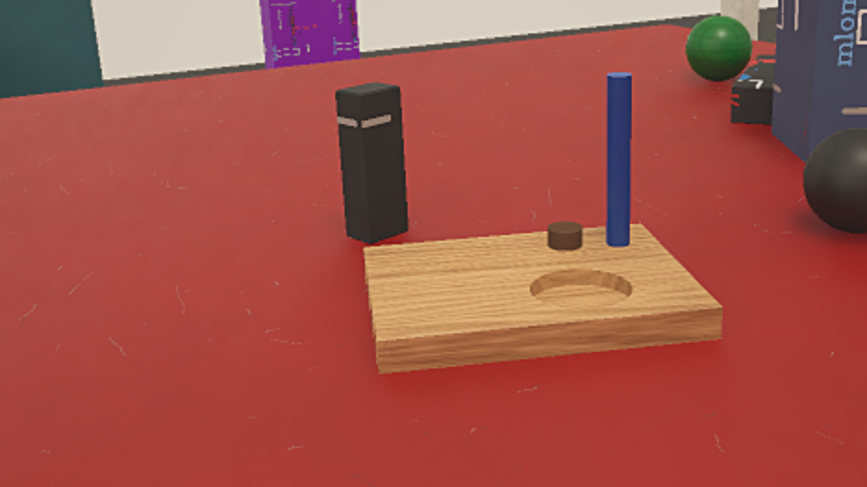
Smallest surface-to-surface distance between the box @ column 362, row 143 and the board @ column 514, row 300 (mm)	31 mm
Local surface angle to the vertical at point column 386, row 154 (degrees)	0°
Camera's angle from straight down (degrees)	70°
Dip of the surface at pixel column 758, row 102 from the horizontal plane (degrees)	90°
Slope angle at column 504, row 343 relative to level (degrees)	90°
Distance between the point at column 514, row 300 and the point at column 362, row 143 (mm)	104 mm
